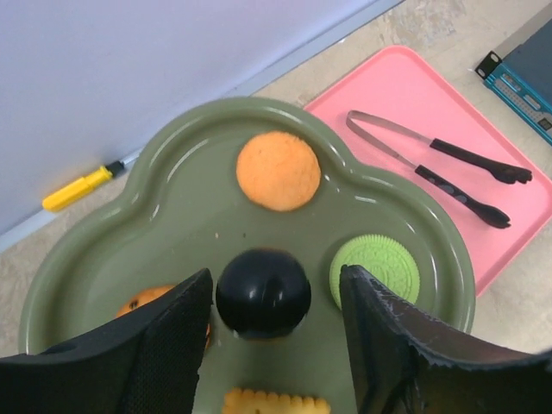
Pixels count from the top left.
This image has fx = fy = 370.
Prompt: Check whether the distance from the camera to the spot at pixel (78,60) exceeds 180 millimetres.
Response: yes

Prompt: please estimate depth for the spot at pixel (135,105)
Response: 427 millimetres

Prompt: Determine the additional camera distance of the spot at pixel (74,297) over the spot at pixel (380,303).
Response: 73 millimetres

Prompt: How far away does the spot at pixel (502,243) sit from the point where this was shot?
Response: 432 millimetres

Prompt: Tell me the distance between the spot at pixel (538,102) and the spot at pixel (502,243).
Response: 187 millimetres

